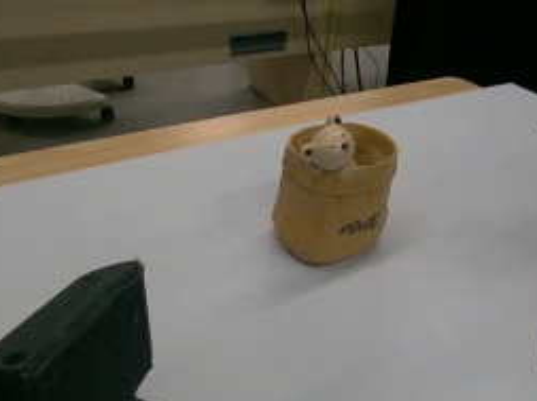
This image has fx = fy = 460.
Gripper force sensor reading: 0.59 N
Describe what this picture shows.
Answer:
A tan, sack-shaped container with a small animal figure peeking over its rim stands on a white tabletop, with a dark gripper part at the lower left and office furniture behind.
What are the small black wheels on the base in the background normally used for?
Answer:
Rolling furniture across the floor
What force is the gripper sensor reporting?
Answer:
0.59 N
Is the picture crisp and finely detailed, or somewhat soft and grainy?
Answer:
Somewhat soft and grainy
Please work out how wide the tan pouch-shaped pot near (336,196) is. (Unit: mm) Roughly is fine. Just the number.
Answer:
75
